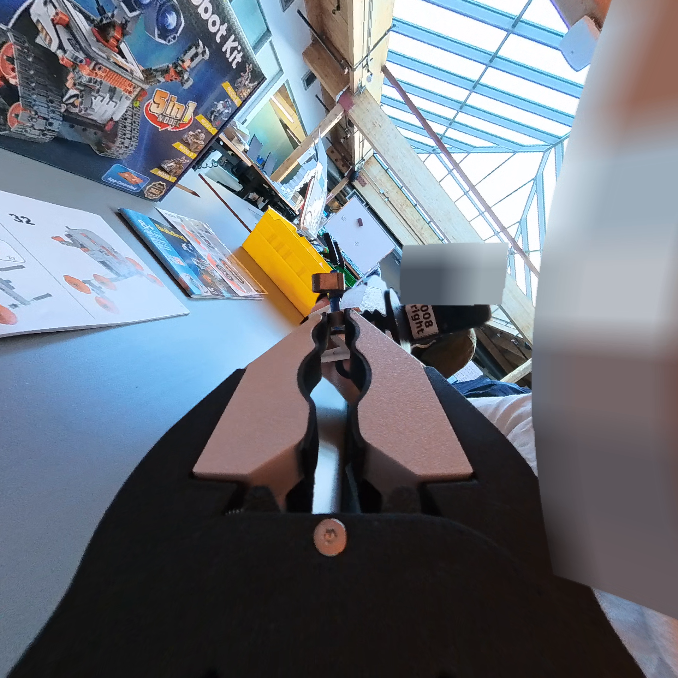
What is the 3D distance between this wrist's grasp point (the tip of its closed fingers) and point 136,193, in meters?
0.377

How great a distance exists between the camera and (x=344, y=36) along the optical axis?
4.900m

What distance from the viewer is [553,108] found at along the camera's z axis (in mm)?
4884

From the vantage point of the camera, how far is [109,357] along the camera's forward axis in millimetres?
182

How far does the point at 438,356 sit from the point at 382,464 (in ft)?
3.759

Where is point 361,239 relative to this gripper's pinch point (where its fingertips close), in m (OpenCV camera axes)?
(0.307, -1.362, 3.801)

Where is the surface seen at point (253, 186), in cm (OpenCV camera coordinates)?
(-126.4, -224.4, 419.8)

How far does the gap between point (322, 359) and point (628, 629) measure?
10.72 inches

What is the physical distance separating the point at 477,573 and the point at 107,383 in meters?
0.202

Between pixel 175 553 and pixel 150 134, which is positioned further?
pixel 150 134

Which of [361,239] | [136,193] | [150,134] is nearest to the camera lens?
[150,134]

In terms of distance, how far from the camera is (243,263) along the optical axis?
0.541 m

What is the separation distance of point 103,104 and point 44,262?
0.175 m

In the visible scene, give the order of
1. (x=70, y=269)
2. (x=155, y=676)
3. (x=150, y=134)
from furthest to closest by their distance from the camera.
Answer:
(x=150, y=134)
(x=70, y=269)
(x=155, y=676)

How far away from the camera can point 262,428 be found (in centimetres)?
7.5

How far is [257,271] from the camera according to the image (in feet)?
1.923

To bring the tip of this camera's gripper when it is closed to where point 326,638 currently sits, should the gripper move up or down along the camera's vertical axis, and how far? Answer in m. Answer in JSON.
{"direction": "down", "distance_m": 0.056}

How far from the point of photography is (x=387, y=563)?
4.7cm

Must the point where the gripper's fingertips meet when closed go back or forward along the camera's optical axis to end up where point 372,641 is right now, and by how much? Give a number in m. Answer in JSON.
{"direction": "back", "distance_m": 0.113}

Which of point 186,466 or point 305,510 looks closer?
point 186,466

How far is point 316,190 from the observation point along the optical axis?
1.385 meters

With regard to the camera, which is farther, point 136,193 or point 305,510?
point 136,193

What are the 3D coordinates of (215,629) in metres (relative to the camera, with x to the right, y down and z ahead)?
(-0.018, 0.041, 0.041)

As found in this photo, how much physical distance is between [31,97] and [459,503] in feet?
1.234

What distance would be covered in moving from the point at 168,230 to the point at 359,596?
1.418 feet

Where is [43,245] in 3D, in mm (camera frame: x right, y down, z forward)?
(-205, -65, 198)

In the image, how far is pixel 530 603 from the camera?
4.3 centimetres
